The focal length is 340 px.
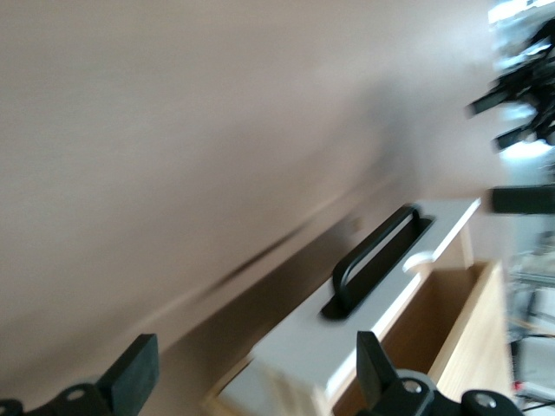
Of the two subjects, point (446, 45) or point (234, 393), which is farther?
point (446, 45)

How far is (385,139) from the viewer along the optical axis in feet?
2.106

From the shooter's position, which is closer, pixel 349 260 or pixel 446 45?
pixel 349 260

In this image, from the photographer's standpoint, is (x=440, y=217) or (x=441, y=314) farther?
(x=441, y=314)

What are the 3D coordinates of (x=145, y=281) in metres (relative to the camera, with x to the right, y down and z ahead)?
(-0.129, 0.067, 0.321)

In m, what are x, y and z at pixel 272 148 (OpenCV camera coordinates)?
(-0.010, -0.082, 0.436)

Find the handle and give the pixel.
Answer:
(373, 256)

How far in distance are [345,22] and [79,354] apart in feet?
1.896

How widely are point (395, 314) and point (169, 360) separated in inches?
8.92

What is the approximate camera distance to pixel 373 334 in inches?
5.61

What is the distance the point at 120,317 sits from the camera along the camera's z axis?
0.305 metres

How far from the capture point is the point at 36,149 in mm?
260

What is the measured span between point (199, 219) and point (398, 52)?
56.3 centimetres

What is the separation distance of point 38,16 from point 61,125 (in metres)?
0.083

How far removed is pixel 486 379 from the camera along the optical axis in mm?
405

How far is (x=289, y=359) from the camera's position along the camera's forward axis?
0.254 m

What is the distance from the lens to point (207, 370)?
0.371 m

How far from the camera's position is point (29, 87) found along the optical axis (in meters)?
0.256
